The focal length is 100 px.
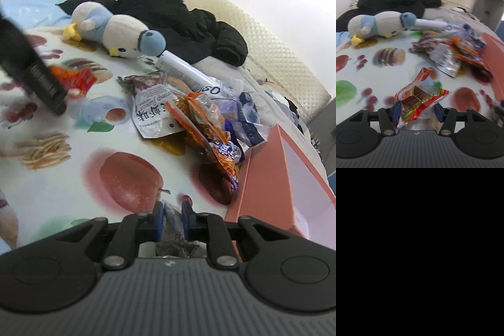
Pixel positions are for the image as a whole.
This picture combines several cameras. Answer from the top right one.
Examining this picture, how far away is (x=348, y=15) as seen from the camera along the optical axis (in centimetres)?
35.4

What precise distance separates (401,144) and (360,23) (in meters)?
0.363

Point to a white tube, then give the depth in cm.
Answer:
[428,24], 40.1 cm

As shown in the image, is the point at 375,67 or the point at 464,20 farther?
the point at 464,20

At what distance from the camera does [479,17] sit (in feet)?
4.704

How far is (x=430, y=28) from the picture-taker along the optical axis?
0.418 metres

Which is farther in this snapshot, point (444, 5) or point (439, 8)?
point (444, 5)

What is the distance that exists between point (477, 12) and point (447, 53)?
6.895 feet

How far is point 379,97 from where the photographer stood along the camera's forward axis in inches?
7.46

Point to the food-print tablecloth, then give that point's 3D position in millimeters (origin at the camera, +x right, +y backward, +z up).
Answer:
(353, 72), at (-180, -216, 30)

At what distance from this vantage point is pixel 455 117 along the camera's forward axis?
8.3 centimetres

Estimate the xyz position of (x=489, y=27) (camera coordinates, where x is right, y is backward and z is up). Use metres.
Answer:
(1.486, -1.361, 1.178)

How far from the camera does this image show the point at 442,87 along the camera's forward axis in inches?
9.46

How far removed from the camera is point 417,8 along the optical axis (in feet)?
1.562

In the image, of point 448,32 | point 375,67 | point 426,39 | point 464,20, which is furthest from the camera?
point 464,20

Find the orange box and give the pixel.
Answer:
[502, 67]

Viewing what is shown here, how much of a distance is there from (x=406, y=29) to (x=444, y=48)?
0.252m

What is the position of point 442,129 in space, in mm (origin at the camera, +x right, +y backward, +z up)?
(17, -66, -34)

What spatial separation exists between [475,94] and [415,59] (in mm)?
211

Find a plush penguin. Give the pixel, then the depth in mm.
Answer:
[379,24], 270 mm

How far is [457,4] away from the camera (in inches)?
50.04
